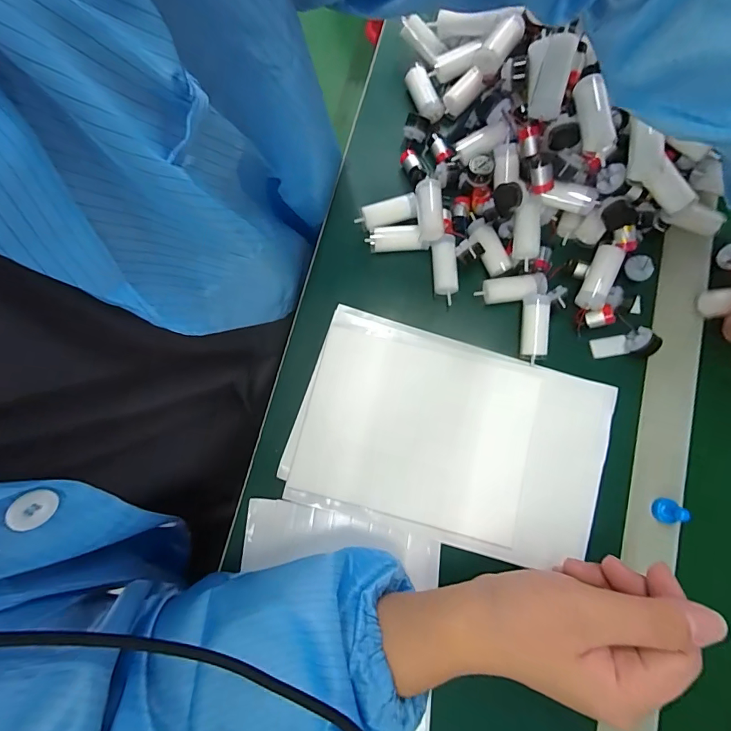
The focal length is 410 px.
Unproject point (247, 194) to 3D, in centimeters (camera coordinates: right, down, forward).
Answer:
(-7.1, -10.3, 24.8)

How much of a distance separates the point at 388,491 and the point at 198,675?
0.539ft

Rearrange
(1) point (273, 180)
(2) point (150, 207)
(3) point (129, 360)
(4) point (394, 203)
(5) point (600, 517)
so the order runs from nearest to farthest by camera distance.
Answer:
1. (2) point (150, 207)
2. (3) point (129, 360)
3. (1) point (273, 180)
4. (5) point (600, 517)
5. (4) point (394, 203)

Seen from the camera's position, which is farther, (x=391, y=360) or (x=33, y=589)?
(x=391, y=360)

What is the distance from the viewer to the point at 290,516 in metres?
0.319

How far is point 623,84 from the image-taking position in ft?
0.733

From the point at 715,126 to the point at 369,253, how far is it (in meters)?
0.233

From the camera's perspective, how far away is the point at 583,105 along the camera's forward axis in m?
0.293

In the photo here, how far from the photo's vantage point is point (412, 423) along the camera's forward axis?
34.1cm

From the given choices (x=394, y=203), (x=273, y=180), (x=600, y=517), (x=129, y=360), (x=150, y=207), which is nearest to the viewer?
(x=150, y=207)

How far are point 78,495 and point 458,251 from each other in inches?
12.01

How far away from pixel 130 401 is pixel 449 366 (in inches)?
9.07

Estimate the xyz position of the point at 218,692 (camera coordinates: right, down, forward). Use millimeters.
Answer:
(-82, 183, 230)

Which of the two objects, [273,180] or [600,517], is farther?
[600,517]

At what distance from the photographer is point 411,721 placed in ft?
0.826

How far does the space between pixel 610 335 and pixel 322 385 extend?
246 mm

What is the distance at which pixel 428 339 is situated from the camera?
1.125ft

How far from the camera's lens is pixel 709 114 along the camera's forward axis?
0.212 metres

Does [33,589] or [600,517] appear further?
[600,517]

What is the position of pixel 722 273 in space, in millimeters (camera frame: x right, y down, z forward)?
(307, -79, 353)

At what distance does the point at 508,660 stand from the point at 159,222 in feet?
0.958

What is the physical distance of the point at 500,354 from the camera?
1.110ft

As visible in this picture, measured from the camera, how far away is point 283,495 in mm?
318
